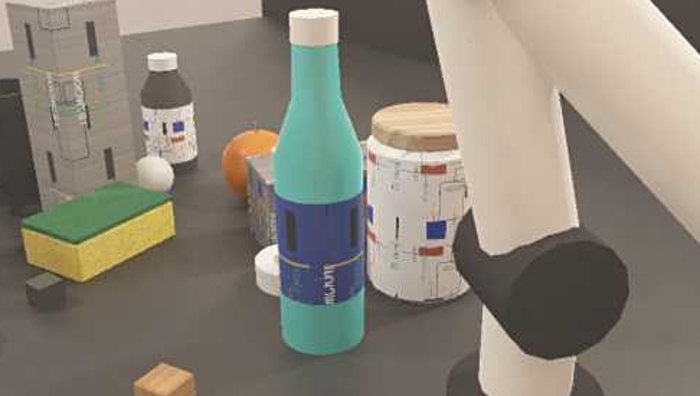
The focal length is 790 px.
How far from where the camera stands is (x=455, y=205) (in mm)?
582

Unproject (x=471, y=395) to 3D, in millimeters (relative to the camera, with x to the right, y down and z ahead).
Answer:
(70, 113, 451)

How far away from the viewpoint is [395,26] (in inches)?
57.26

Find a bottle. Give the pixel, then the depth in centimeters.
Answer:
[169, 115], 85.3 centimeters

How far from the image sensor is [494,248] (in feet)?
1.34

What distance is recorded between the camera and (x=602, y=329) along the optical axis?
411 mm

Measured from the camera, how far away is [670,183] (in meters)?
0.34

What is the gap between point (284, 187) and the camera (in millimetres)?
513

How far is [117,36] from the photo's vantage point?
0.73m

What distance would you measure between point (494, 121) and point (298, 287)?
0.717 ft

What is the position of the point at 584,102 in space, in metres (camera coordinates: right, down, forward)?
(0.102, -0.041, 0.344)

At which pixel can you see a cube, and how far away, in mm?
(45,293), 606 mm

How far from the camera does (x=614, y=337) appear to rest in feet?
1.86
